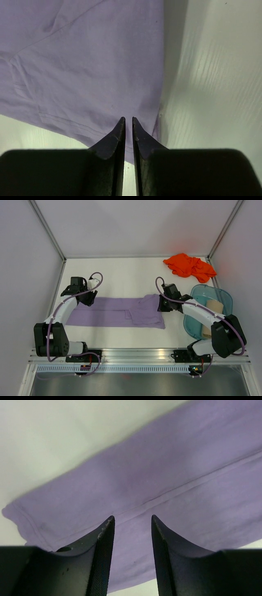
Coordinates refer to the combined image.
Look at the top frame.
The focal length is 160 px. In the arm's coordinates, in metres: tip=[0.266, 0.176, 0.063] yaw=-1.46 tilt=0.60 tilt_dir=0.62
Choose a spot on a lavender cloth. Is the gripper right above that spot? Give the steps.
Lavender cloth: at (90, 61)
Spot straight below the gripper: (141, 102)
Gap right in the image ≈ -0.064 m
Gap up in the image ≈ 0.047 m
Image right, in the arm's axes = (cos(yaw), sin(yaw)) = (cos(-1.46), sin(-1.46)) = (0.111, -0.994)
Image up, in the arm's axes = (-sin(yaw), cos(yaw)) = (0.994, 0.111)
Move = gap right · image right + gap up · image up = -0.064 · (0.111, -0.994) + 0.047 · (0.994, 0.111) = (0.040, 0.069) m
Target = tip + move = (0.266, 0.176) + (0.040, 0.069) = (0.306, 0.245) m
Distance to move = √(0.040² + 0.069²) = 0.080 m
Lined up (within 0.02 m)? 0.080 ≥ 0.02, so no
